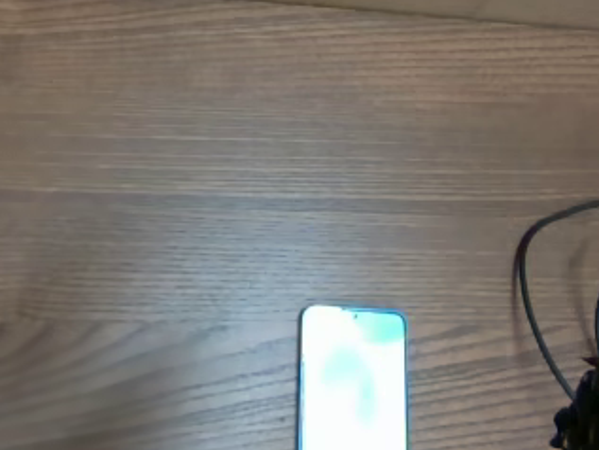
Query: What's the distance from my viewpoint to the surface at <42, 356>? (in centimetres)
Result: Somewhere near 39.0cm.
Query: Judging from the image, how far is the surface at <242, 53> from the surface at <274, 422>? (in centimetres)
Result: Straight line: 27.3cm.
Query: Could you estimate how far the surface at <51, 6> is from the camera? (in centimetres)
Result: The surface at <51, 6> sits about 44.4cm away.
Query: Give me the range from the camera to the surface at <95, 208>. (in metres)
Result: 0.420m, roughly.
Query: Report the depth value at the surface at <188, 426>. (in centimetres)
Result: Roughly 40.5cm.
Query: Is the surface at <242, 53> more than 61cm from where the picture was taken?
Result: No
